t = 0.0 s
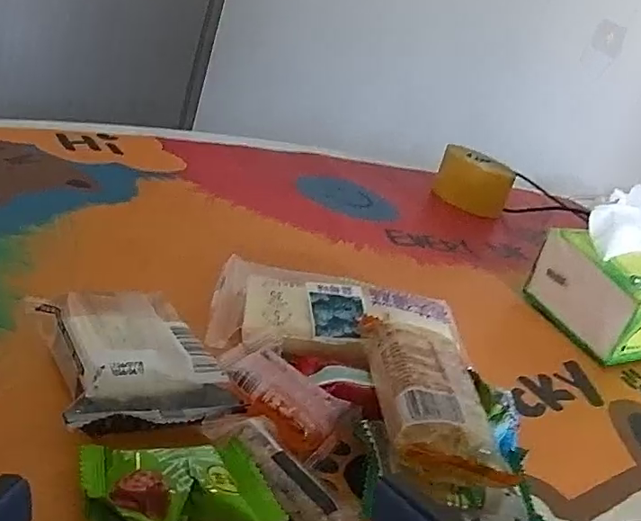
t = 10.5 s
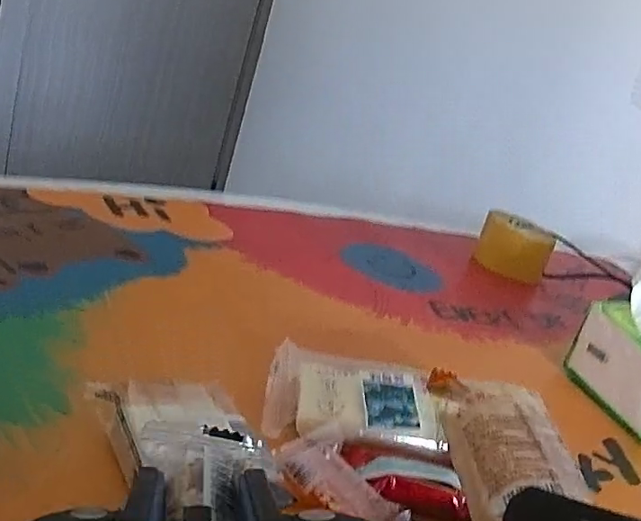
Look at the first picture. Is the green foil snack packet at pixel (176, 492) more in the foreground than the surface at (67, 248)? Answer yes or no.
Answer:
yes
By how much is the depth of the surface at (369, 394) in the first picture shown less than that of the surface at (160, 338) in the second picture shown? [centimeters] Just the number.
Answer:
7.6
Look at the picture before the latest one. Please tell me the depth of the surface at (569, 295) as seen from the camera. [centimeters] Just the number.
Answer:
46.0
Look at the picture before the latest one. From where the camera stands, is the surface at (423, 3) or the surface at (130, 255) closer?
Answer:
surface at (130, 255)
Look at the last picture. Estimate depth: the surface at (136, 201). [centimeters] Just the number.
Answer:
53.2
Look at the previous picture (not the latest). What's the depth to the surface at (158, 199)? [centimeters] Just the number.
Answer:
44.4
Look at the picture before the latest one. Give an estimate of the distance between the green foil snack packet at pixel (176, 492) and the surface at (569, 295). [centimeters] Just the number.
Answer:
35.5
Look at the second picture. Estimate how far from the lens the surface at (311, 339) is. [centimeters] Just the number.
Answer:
40.8
